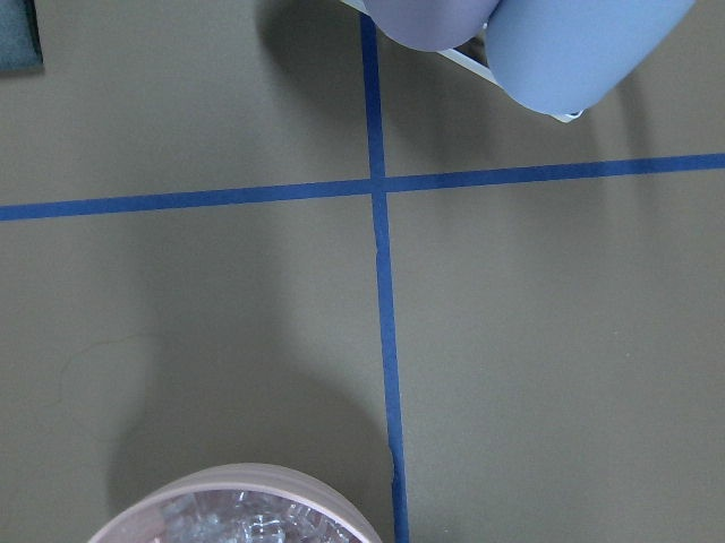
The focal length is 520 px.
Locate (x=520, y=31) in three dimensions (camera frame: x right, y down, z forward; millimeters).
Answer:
(75, -115, 251)

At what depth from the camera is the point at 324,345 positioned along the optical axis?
356 mm

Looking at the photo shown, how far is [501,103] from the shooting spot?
0.345m

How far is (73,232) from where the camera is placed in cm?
35.1

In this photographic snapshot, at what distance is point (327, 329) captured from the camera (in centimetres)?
35.6

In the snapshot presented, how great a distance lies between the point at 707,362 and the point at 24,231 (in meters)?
0.472

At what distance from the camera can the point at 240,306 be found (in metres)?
0.355

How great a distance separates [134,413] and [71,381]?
48mm

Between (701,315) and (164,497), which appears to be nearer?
(164,497)

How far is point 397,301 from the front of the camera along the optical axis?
35.5 cm

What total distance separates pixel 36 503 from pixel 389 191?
32.7 cm

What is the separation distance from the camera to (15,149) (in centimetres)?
34.7

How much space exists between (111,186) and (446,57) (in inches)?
9.36

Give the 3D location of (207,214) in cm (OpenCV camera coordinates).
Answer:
(-10.4, -3.7, 35.1)

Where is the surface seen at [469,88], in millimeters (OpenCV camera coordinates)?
(69, -119, 345)

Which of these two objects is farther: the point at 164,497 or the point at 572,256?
the point at 572,256

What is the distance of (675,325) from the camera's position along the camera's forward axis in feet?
1.167

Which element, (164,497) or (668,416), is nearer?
(164,497)

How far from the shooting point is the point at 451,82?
1.130ft

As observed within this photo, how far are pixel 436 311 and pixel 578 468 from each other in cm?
14.8

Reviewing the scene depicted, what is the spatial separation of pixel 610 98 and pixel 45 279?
396 mm
